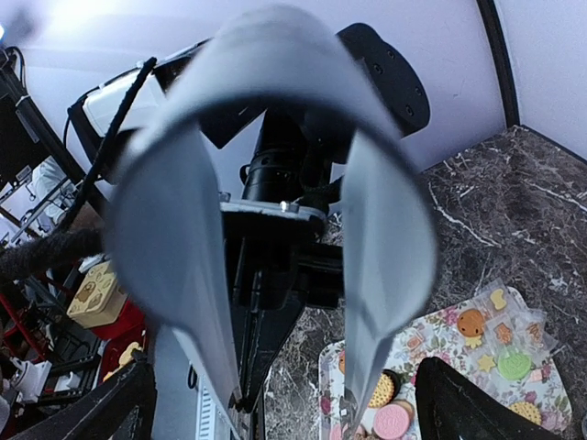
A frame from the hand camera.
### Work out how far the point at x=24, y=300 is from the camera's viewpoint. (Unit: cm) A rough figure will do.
roughly 207 cm

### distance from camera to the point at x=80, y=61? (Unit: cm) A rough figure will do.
roughly 51 cm

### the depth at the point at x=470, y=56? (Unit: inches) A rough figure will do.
roughly 22 in

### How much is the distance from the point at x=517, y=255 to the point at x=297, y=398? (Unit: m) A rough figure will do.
roughly 0.39 m

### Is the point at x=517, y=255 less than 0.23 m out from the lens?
no

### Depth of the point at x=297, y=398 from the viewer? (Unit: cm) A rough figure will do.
roughly 40 cm

